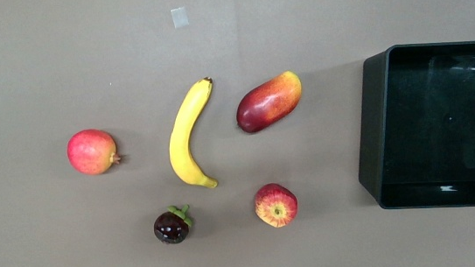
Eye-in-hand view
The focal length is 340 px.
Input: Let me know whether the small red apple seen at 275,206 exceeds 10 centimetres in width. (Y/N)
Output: N.
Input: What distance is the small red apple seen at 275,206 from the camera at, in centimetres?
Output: 55.6 centimetres.
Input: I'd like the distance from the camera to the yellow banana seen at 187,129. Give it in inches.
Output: 22.5 inches.
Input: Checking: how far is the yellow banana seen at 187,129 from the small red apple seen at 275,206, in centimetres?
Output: 19.3 centimetres.
